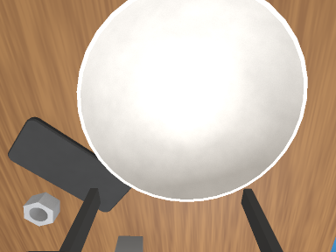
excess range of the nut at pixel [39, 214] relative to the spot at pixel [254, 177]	91 mm
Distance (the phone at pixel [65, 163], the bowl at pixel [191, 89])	181 mm
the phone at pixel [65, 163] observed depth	272 mm
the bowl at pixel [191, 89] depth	240 mm
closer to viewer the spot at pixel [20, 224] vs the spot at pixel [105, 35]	the spot at pixel [105, 35]
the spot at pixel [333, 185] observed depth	293 mm
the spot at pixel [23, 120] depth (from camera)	259 mm
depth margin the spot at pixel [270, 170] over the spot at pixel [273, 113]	72 mm
